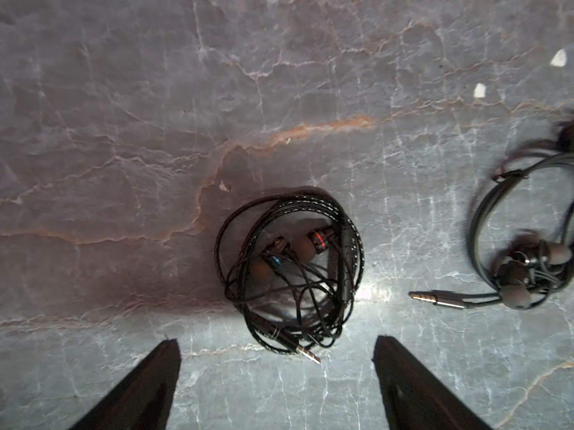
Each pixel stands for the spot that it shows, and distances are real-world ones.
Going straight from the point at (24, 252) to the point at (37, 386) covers 6.9 cm.
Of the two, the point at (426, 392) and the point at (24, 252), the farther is the point at (24, 252).
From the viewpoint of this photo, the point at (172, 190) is 11.8 cm away.
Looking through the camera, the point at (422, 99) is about 13.0 cm away.
